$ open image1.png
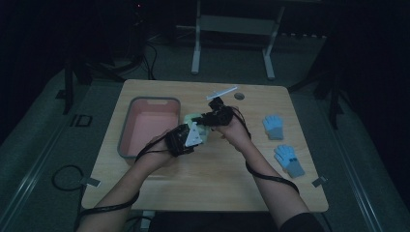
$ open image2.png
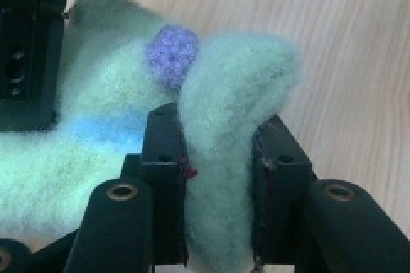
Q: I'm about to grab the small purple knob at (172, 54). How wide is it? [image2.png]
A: It's about 1.3cm across.
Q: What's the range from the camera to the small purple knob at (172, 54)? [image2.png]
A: That's 10.0cm.
